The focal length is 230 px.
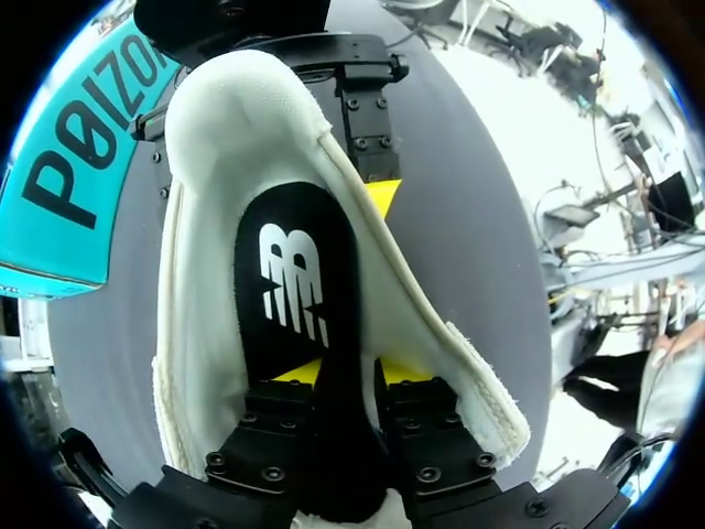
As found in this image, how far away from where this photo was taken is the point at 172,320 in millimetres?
64

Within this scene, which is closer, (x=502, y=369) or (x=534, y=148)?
(x=502, y=369)

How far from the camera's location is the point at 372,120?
0.304 feet

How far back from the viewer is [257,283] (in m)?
0.11

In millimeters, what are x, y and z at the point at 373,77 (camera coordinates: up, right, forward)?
(91, 9, 81)

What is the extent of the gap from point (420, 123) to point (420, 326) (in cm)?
17.6

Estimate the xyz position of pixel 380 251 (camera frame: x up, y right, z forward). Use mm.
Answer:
(7, 10, 88)

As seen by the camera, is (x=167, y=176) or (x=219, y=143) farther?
(x=167, y=176)

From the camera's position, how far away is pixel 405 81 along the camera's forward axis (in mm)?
181

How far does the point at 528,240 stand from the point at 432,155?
4.41 inches

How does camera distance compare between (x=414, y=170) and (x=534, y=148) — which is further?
(x=534, y=148)

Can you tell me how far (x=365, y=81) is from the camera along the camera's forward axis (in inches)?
3.23

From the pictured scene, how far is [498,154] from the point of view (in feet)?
0.57

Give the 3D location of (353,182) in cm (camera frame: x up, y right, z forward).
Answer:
(3.1, -0.1, 7.8)

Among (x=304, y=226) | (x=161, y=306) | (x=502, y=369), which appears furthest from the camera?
(x=502, y=369)

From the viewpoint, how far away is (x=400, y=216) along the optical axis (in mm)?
155

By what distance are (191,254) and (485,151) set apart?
0.24m

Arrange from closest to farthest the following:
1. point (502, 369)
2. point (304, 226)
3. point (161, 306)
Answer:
point (161, 306), point (304, 226), point (502, 369)

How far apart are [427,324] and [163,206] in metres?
0.21

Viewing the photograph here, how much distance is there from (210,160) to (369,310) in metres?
0.10

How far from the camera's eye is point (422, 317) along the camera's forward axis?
88 mm

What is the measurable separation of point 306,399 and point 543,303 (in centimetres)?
20.3

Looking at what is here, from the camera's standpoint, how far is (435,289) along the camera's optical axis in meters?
0.15
